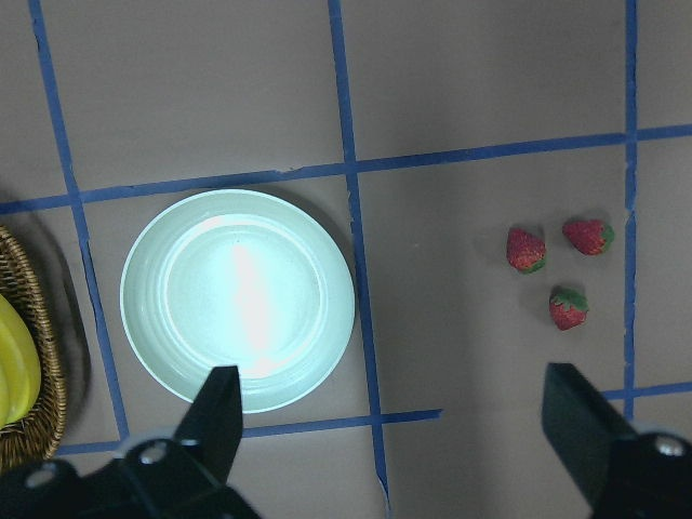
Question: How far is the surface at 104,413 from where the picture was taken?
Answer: 18.7 inches.

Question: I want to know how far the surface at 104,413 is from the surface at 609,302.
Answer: 18.8 inches.

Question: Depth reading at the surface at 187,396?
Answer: 17.6 inches.

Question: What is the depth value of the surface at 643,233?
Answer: 17.5 inches.

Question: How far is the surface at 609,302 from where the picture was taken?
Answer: 18.0 inches.

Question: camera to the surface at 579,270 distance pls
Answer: 17.8 inches.

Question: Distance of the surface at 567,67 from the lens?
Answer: 16.3 inches.

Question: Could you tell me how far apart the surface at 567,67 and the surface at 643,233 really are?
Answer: 6.3 inches.

